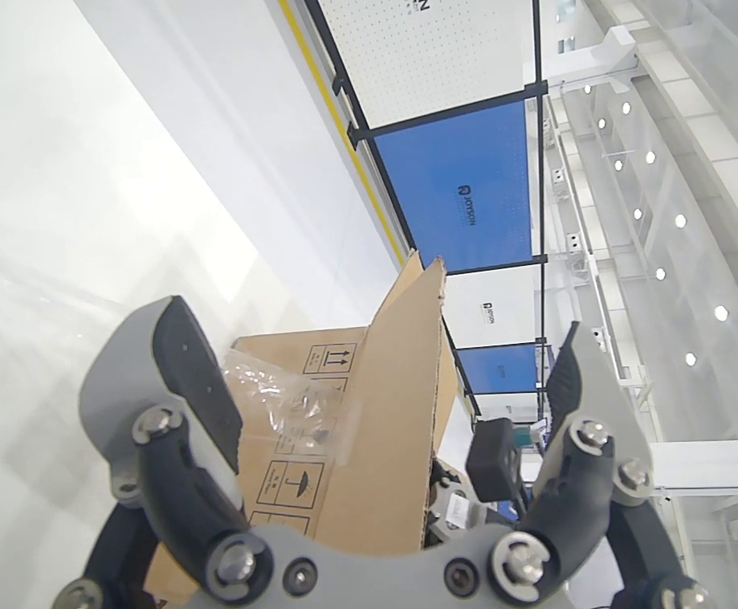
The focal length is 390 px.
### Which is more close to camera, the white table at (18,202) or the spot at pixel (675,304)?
the white table at (18,202)

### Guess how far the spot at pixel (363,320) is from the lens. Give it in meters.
2.37m

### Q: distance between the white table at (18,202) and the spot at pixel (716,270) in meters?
9.62m

